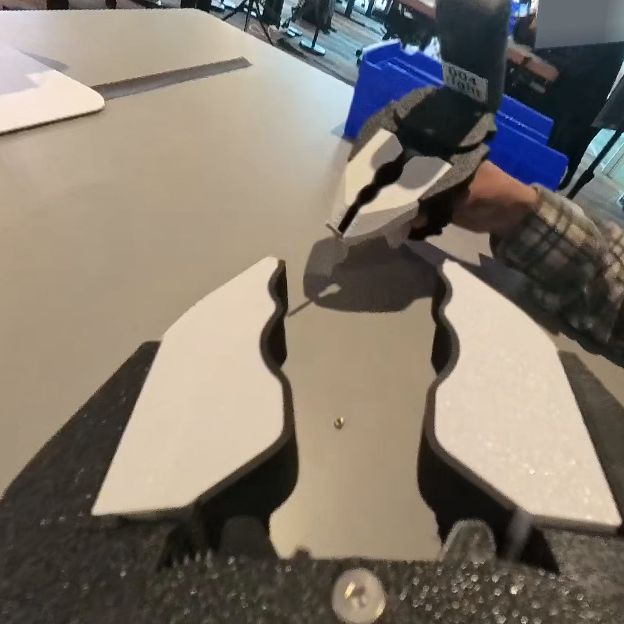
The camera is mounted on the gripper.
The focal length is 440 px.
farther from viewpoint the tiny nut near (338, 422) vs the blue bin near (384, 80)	blue bin
